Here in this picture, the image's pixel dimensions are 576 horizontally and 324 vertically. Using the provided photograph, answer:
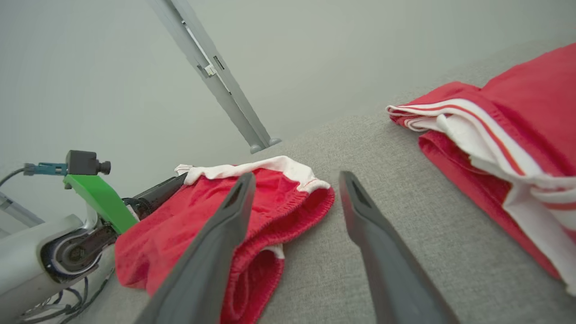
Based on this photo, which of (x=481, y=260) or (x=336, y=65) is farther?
(x=336, y=65)

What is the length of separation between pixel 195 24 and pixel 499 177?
0.60m

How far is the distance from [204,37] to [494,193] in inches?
23.32

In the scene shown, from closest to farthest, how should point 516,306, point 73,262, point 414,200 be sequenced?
point 516,306, point 414,200, point 73,262

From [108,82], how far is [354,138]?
26.84 inches

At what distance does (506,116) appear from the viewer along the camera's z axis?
124 millimetres

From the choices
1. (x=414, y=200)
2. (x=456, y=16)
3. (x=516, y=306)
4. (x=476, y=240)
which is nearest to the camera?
(x=516, y=306)

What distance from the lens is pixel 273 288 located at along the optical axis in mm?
147

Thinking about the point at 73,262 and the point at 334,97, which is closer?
the point at 73,262

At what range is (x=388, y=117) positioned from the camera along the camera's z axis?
0.25 m

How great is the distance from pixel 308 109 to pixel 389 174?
46.0 cm

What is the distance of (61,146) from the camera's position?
2.293ft

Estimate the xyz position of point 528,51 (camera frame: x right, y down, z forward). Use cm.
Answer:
(27.6, -12.8, 23.9)

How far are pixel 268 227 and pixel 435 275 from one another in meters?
0.10

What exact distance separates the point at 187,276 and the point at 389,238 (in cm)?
6.1

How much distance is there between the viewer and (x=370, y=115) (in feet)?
0.93

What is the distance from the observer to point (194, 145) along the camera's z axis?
2.291 ft

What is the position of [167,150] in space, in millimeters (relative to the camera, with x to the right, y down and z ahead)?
(-387, -38, 708)

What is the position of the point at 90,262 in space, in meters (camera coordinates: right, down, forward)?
(-0.211, 0.107, 0.228)

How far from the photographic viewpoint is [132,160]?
0.73 m

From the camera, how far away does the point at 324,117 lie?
62.6cm

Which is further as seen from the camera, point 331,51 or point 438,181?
point 331,51

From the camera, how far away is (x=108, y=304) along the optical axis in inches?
8.50
